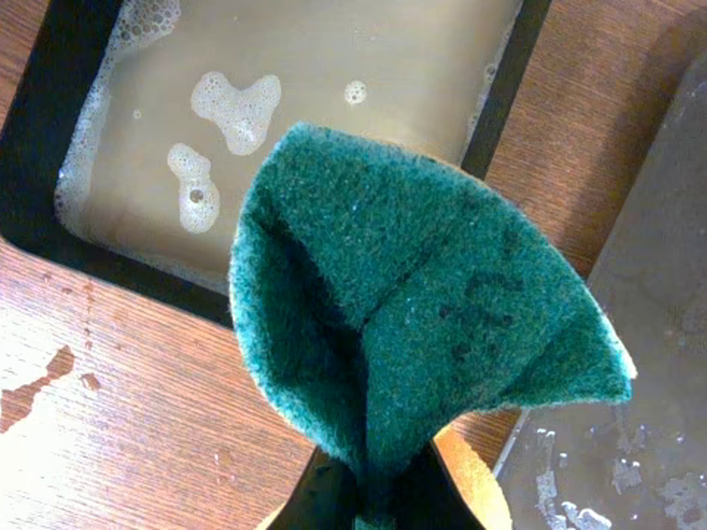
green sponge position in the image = (410,311)
